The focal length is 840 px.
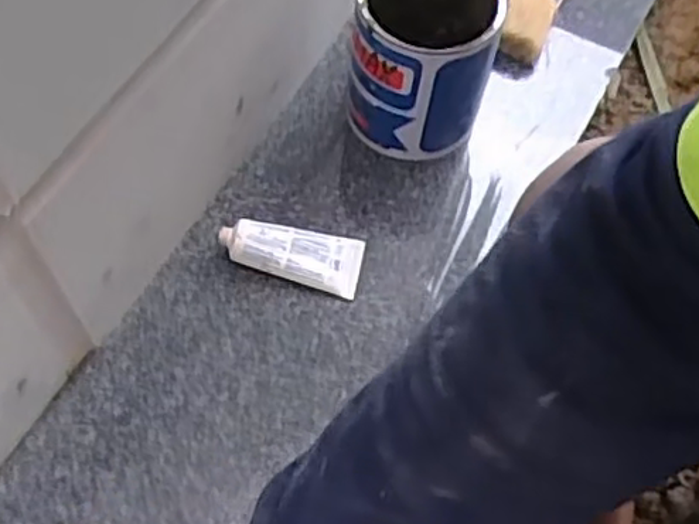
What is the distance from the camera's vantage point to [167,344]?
56.9 cm

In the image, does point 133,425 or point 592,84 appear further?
point 592,84

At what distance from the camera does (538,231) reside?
305mm

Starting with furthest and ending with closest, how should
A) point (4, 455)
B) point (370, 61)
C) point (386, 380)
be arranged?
point (370, 61), point (4, 455), point (386, 380)

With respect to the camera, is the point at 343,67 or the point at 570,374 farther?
the point at 343,67

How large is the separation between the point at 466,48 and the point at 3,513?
41.4 cm

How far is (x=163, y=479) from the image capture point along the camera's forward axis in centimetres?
52.3

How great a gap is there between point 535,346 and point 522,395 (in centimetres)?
1.8

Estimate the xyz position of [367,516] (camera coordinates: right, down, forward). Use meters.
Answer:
(0.007, 0.099, 0.330)

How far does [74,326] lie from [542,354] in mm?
332

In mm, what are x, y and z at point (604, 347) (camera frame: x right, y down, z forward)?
(85, 28, 287)

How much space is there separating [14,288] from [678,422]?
1.078 feet

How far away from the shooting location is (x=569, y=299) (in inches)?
11.33

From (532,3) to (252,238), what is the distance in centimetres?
31.3

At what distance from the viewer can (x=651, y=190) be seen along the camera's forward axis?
267 mm

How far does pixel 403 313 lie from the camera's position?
1.921 ft

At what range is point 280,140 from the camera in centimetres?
65.3

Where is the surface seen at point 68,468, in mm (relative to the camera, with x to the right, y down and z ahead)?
(-177, 130, 522)

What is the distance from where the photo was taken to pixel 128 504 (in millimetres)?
514

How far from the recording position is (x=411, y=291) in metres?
0.593

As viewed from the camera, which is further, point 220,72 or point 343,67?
point 343,67

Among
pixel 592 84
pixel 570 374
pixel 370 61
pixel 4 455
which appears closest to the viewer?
pixel 570 374

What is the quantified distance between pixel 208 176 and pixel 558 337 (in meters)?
0.378
